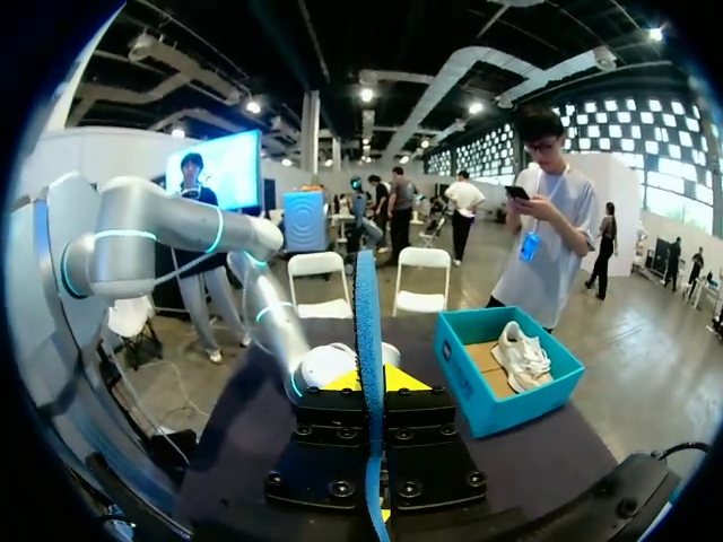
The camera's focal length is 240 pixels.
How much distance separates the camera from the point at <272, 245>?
approx. 1.9 feet
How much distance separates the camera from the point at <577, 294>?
approx. 9.4 feet
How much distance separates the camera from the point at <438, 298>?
approx. 6.2 feet
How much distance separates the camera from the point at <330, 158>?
approx. 20.6 feet
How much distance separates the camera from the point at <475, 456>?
approx. 1.2 feet
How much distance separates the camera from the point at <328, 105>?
approx. 16.9 feet
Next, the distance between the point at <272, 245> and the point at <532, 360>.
approx. 2.5 feet
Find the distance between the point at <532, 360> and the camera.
approx. 1.7 feet
